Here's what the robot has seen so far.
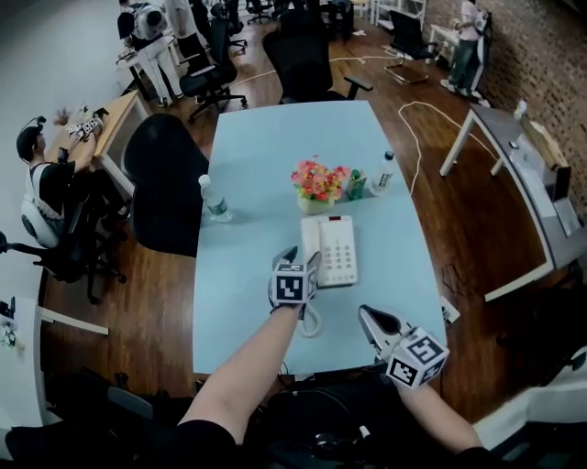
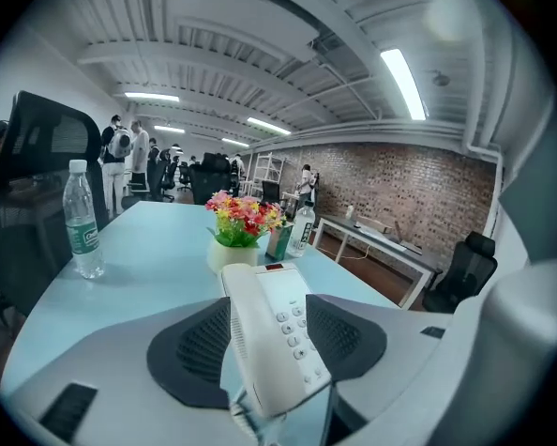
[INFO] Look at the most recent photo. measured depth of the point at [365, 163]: 2.730 m
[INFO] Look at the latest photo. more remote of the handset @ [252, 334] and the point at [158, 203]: the point at [158, 203]
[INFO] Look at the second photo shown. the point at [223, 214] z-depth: 0.245 m
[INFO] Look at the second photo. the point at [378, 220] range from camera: 2.519 m
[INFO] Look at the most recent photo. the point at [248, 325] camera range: 0.142 m
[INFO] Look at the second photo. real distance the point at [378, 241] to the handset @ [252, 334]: 1.282 m
